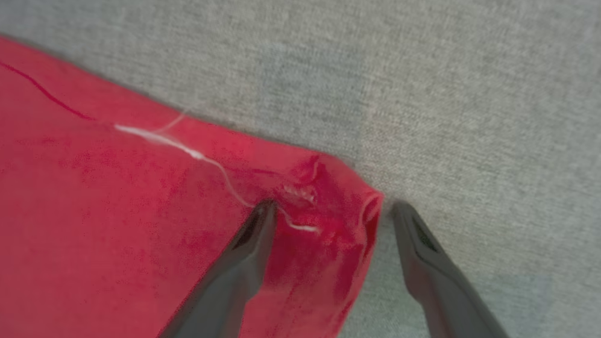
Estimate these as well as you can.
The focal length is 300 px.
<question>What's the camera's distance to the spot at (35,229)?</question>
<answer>4.3 in</answer>
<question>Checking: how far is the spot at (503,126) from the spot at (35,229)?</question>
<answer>6.5 in</answer>
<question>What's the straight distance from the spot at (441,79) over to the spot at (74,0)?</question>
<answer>4.7 in</answer>
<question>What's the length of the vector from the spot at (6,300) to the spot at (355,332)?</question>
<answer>5.4 in</answer>
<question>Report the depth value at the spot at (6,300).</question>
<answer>4.5 in</answer>
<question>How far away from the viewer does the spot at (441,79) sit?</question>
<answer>3.7 in</answer>
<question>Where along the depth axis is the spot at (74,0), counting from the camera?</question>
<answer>3.8 in</answer>
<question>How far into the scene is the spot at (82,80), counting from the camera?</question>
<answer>3.9 in</answer>
